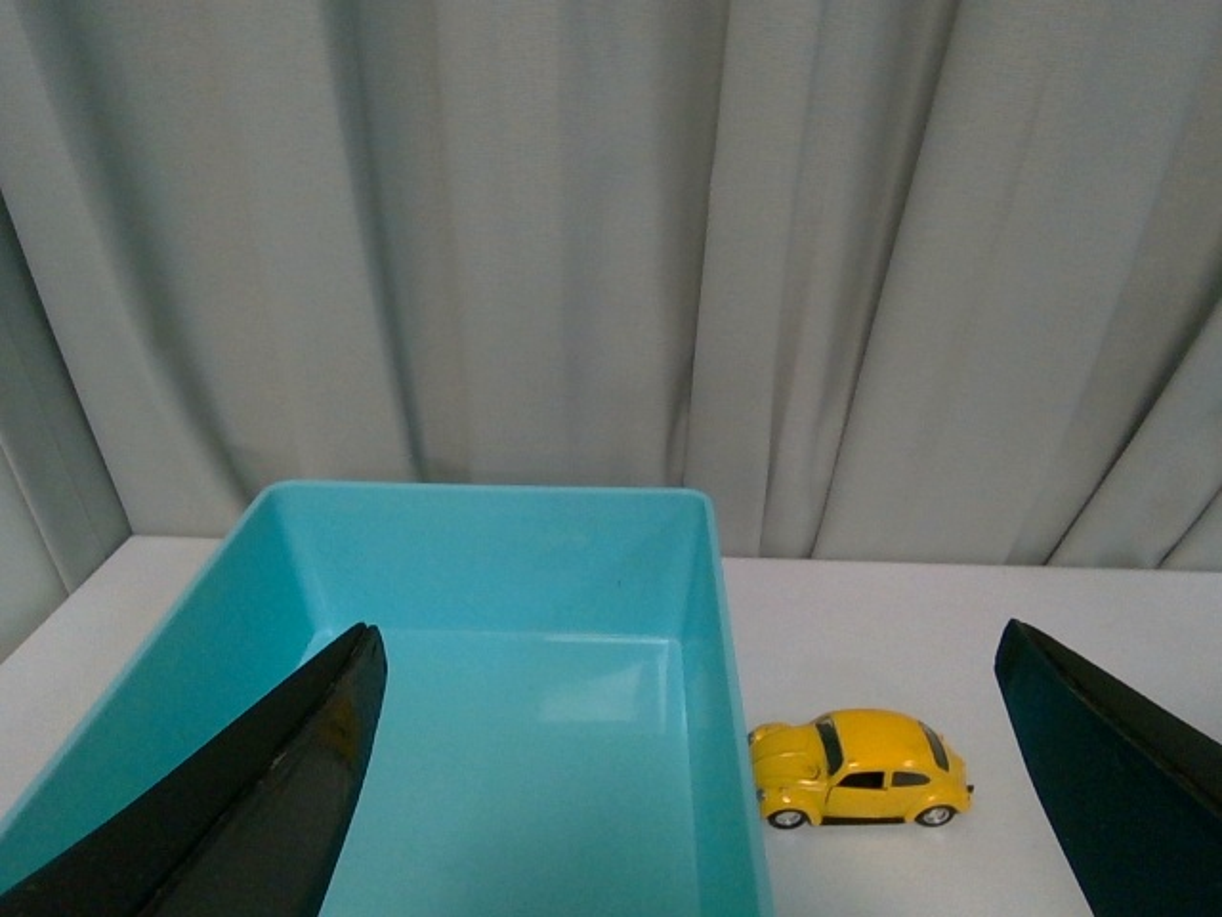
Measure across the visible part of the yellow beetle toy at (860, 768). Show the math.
True span ~ 4.9 cm
Edges: (860, 709), (861, 822)
Span in pixels = sqrt((861 - 860)**2 + (822 - 709)**2) = 113 px
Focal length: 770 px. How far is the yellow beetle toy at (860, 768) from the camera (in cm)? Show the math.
Distance from the camera = focal length * true span / span in pixels = 770 * 4.9 / 113 = 33.4 cm
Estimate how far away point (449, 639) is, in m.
0.454
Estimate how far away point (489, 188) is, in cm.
38.2
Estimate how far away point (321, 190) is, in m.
0.383
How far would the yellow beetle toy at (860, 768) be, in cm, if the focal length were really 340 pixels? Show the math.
Distance from the camera = focal length * true span / span in pixels = 340 * 4.9 / 113 = 14.7 cm
